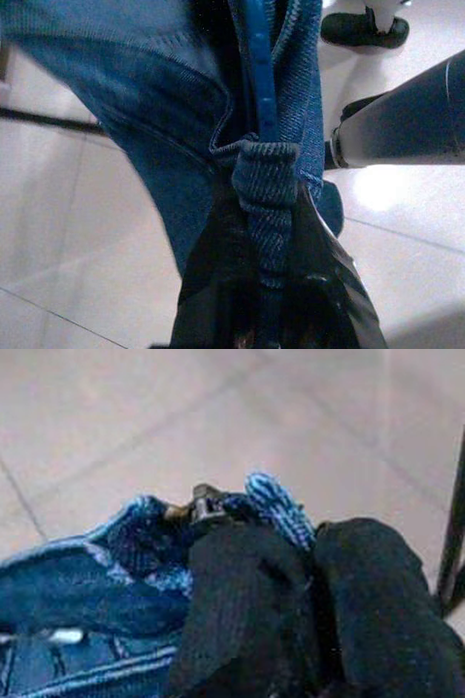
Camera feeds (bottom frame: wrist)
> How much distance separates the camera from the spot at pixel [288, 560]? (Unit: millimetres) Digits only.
79
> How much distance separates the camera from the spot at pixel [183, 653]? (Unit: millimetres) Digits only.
69
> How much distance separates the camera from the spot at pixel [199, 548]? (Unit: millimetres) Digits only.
85
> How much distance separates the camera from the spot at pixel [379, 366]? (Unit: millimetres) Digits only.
1206
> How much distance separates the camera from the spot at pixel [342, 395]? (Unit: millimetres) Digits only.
1184
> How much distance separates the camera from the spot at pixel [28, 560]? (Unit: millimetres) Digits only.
140
